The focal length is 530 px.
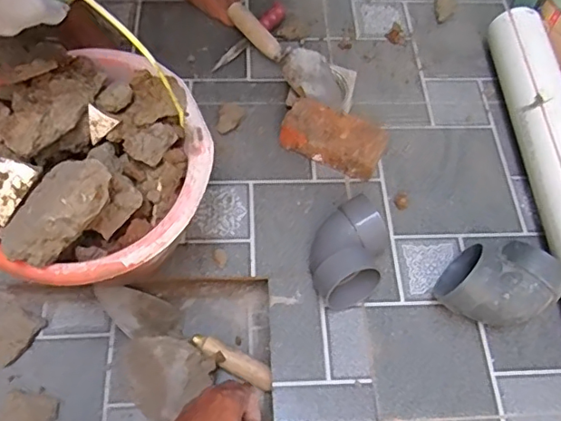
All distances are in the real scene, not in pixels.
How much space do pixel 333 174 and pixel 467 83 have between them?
31.6 cm

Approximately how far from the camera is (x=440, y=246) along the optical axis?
0.761m

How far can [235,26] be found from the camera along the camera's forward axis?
36.94 inches

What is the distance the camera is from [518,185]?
81.9 cm

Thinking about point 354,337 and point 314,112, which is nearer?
point 354,337

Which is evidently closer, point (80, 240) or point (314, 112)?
point (80, 240)

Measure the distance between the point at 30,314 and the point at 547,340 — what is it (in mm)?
713

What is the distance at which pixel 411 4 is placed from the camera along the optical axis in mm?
1017

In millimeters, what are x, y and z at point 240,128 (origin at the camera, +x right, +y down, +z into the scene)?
(-63, -129, 836)

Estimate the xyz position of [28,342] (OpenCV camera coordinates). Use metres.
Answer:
(-0.350, 0.183, 0.737)

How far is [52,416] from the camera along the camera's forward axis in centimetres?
69.8

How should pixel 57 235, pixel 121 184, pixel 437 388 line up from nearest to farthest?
pixel 57 235 < pixel 121 184 < pixel 437 388

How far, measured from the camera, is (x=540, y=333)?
70.3 cm

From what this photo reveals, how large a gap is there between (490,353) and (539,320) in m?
0.085

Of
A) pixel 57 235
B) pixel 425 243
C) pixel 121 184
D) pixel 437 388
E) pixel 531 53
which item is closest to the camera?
pixel 57 235

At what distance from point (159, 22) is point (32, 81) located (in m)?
0.430

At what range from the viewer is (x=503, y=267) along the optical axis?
0.665m

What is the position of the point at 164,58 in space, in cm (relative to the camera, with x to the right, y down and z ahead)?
(-20.4, -26.7, 93.3)

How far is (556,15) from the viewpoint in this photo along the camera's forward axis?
889mm

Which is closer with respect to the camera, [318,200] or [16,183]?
[16,183]

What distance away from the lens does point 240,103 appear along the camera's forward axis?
85.7cm

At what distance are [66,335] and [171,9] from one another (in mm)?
590

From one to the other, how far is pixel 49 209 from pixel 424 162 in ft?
1.834
